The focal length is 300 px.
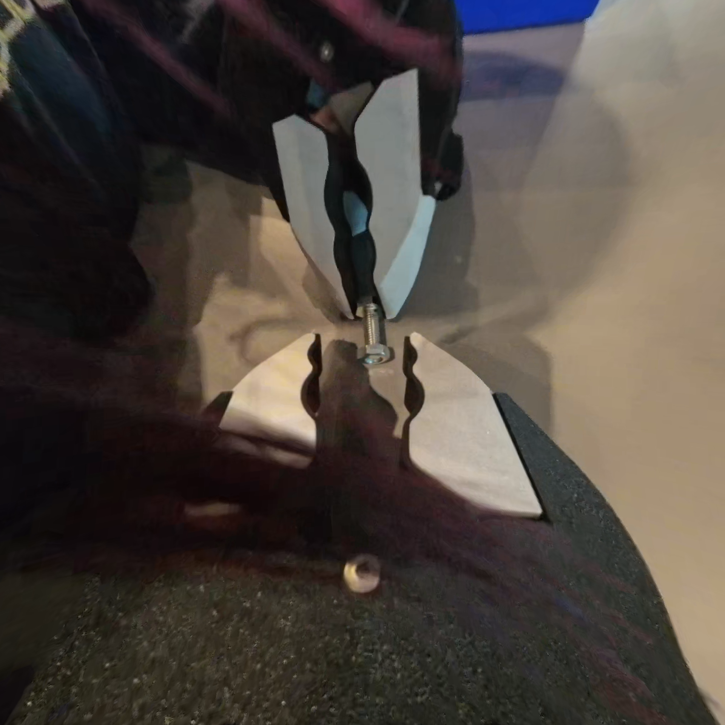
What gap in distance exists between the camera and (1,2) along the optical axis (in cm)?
12.7

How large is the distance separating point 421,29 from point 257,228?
0.14 m

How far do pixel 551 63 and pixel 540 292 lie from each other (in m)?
0.19

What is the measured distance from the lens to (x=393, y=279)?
0.14 m

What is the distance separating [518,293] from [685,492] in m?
0.11

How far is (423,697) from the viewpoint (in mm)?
37

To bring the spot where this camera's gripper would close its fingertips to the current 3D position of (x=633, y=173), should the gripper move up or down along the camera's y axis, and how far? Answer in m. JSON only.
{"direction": "up", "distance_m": 0.098}

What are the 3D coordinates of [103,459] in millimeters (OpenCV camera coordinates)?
(-134, 50, 158)

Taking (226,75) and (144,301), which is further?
(144,301)

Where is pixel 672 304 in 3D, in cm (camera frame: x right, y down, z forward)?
(14.9, -2.8, 14.6)

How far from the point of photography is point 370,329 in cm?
15.0

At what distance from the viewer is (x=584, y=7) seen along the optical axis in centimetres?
20.9

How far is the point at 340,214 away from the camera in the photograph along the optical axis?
145 millimetres

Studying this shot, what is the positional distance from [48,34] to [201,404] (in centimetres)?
19.4

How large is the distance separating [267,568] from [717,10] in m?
0.41

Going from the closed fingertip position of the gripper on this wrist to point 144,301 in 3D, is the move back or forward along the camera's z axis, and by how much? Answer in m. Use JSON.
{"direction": "forward", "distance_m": 0.048}

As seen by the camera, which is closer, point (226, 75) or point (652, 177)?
point (226, 75)

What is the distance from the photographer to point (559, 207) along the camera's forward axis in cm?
17.4

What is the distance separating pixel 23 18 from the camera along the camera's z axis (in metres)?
0.14

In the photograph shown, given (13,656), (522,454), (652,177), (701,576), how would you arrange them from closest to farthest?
(522,454) < (701,576) < (13,656) < (652,177)

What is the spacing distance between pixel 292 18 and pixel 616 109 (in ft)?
0.67

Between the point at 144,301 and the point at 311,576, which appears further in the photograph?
the point at 144,301

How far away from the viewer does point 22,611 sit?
0.14m

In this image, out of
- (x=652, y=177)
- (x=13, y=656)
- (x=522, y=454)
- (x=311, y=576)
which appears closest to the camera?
(x=311, y=576)

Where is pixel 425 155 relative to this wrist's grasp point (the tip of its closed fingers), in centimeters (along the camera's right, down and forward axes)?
(2.4, -6.8, -2.8)

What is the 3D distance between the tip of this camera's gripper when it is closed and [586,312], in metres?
0.11

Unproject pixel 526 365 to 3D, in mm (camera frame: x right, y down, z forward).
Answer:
(79, 1, 146)
